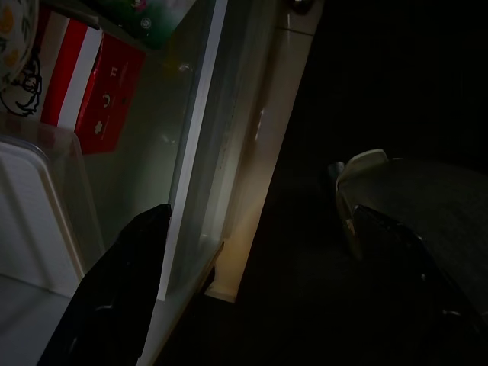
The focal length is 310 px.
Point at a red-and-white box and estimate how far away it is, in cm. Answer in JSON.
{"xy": [75, 85], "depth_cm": 23.5}
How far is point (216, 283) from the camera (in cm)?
60.9
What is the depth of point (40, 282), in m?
0.29
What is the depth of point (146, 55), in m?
0.29
